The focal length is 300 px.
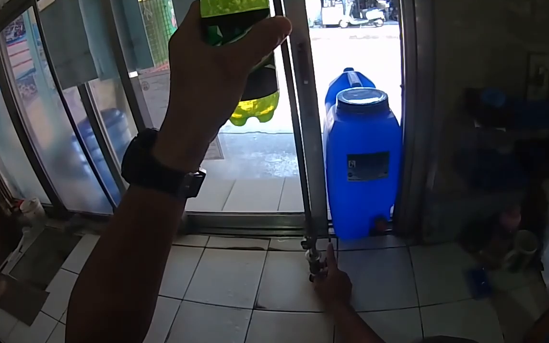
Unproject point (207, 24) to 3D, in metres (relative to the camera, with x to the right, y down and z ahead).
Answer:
(-0.052, -0.111, 0.201)

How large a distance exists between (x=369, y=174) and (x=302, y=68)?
11.33 inches

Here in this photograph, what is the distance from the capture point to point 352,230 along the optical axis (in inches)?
30.58

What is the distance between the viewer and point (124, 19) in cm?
60.1

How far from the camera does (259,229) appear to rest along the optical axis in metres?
0.91

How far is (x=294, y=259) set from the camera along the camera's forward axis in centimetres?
80.7

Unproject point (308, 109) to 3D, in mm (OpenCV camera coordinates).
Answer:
(81, -146, 690)

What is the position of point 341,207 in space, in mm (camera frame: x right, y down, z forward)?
(173, 95, 748)

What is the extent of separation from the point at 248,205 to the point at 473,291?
773 mm

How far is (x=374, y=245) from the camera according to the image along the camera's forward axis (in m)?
0.80

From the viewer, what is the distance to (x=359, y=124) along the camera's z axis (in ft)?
2.04

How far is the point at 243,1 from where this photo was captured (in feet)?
0.65

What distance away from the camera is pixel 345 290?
24.84 inches

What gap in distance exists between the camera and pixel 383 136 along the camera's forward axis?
2.071ft
